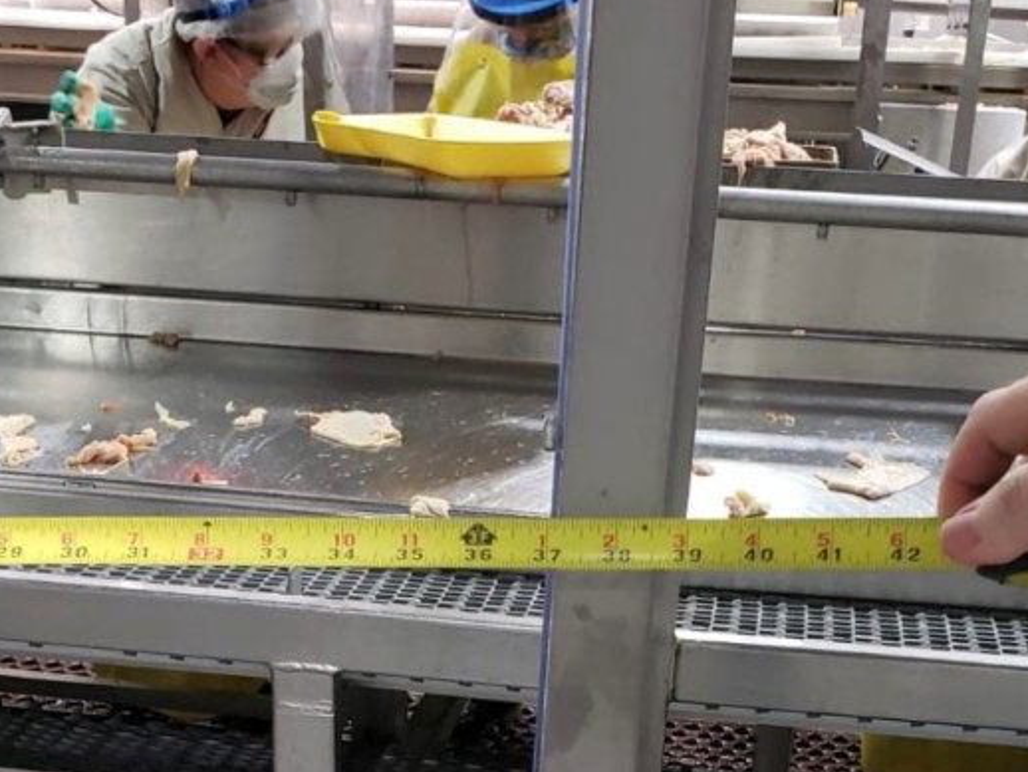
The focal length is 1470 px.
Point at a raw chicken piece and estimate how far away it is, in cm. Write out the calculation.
Pixel: (874, 477)
Edges: (820, 479), (929, 475)
Size in pixels = sqrt((929 - 820)**2 + (479 - 475)**2) = 109 px
True size ~ 10.3 cm
Distance = focal length * true size / size in pixels = 1470 * 10.3 / 109 = 138.9 cm
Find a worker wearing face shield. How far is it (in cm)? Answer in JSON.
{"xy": [215, 44], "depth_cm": 243.8}
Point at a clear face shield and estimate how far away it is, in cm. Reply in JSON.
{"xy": [260, 34], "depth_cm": 241.2}
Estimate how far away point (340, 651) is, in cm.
122.9
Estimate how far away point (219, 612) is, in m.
1.234
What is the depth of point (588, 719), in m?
1.068
